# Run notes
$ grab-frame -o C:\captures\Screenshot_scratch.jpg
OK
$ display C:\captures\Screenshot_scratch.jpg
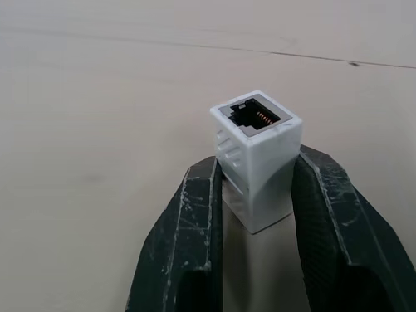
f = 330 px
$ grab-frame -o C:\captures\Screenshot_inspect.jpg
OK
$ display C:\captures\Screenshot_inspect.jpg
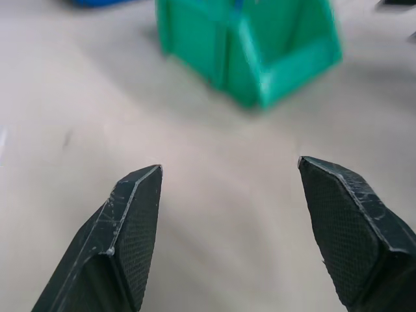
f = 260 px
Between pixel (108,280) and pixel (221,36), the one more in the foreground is pixel (108,280).
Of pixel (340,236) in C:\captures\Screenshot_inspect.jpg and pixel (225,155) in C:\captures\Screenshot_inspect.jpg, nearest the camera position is pixel (340,236) in C:\captures\Screenshot_inspect.jpg.
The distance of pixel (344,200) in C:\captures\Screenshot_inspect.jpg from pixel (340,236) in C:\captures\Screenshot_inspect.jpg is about 10 mm.
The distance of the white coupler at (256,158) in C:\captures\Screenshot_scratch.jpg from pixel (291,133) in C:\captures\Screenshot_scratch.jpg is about 11 mm.
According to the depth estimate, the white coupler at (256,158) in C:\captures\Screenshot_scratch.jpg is 80 mm from the camera.
